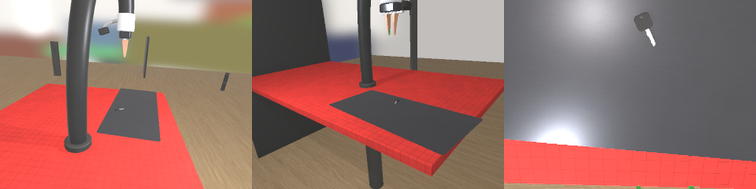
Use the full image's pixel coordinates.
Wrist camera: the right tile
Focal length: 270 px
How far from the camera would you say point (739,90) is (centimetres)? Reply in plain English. The picture puts point (739,90) at a depth of 37.8 cm.
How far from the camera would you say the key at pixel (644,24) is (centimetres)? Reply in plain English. The picture puts the key at pixel (644,24) at a depth of 33.9 cm.
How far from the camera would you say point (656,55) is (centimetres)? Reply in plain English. The picture puts point (656,55) at a depth of 36.0 cm.
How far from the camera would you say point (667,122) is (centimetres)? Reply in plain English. The picture puts point (667,122) at a depth of 40.6 cm.
